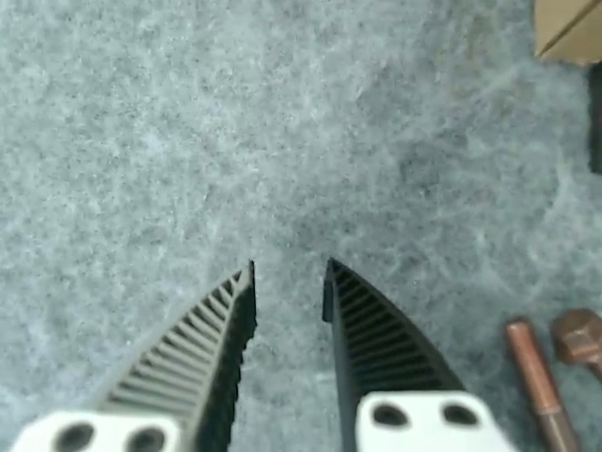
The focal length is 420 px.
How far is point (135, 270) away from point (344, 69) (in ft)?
0.34

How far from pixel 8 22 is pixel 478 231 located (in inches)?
7.47

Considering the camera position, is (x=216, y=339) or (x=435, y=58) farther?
(x=435, y=58)

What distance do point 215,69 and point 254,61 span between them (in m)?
0.01

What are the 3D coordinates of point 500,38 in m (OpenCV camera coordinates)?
(0.068, -0.065, 0.145)

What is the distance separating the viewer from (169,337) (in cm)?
9.8

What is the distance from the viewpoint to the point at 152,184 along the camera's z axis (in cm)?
15.3

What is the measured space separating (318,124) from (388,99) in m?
0.03

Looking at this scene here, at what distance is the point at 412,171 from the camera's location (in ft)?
0.47

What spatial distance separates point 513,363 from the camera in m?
0.14

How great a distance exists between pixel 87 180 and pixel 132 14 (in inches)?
2.49

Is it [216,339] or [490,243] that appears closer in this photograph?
[216,339]

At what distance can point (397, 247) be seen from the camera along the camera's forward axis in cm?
14.3

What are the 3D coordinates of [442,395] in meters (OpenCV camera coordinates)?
(0.027, 0.031, 0.080)

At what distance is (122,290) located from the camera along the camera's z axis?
151mm

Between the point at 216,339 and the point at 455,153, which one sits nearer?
the point at 216,339

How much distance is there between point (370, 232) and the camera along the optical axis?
5.69 inches

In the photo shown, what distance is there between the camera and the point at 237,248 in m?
0.15

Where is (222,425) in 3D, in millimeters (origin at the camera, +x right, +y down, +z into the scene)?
(-16, 40, 87)

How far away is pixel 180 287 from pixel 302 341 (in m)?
0.05

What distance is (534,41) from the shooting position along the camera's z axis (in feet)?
0.47
